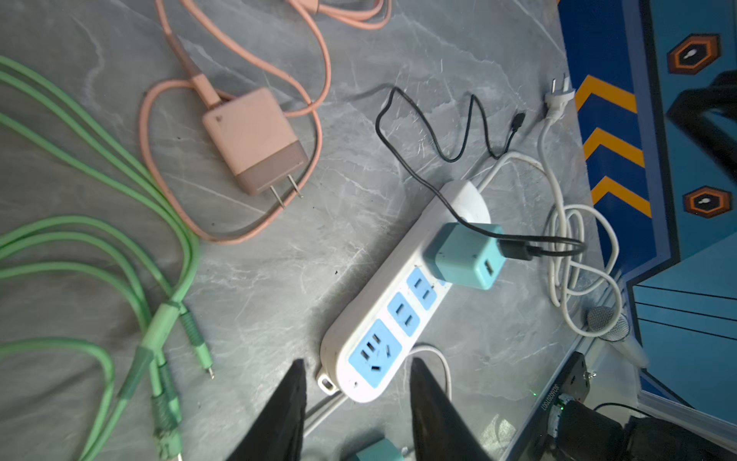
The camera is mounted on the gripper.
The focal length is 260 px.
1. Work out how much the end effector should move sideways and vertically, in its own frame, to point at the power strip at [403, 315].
right: 1.3 in, then down: 2.2 in
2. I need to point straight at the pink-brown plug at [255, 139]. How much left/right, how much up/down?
left: 2.3 in, then up: 2.5 in
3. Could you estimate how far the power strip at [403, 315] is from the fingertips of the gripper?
4.1 in
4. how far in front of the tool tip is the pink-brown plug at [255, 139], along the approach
3.3 in
